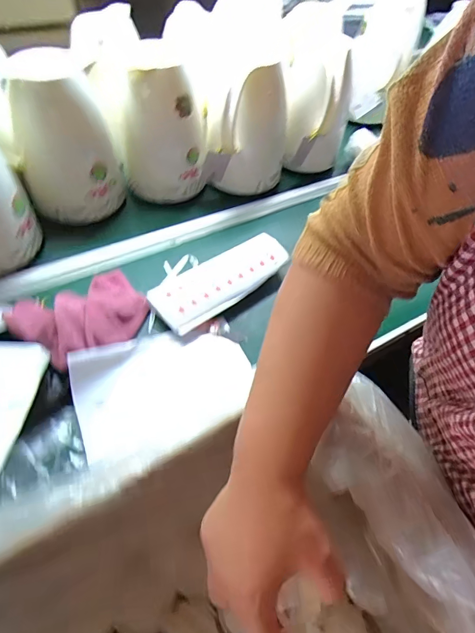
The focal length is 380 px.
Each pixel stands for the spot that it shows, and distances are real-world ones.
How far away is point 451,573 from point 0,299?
2.020ft

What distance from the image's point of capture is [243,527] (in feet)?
0.84

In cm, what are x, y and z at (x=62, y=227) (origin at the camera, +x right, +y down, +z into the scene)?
(-30.8, -15.7, 66.9)

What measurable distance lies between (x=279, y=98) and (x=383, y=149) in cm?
50.3

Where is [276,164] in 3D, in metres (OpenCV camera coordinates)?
(0.079, -0.308, 0.775)

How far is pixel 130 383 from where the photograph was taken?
0.50m

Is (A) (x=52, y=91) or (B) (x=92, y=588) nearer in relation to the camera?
(B) (x=92, y=588)

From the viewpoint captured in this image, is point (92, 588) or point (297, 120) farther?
point (297, 120)

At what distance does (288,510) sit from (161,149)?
0.69 m

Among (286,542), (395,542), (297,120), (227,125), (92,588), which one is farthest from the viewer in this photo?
(297,120)

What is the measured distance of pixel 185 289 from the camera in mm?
572

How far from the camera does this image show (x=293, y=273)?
0.33 meters

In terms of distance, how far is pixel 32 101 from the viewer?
1.753 ft

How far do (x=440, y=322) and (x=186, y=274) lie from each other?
38.5cm

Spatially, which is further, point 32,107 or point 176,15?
point 176,15

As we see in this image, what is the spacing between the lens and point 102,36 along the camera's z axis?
2.301ft

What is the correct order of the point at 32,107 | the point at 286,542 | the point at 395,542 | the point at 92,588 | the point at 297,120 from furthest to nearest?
the point at 297,120 → the point at 32,107 → the point at 92,588 → the point at 395,542 → the point at 286,542

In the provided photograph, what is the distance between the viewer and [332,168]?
0.87m

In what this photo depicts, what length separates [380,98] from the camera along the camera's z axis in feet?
3.19

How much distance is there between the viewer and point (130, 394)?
0.49 m

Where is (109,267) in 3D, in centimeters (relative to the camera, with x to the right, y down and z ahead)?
(-21.3, -8.2, 63.6)

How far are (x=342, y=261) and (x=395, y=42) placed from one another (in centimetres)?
109.2

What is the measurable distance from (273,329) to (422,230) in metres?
0.13
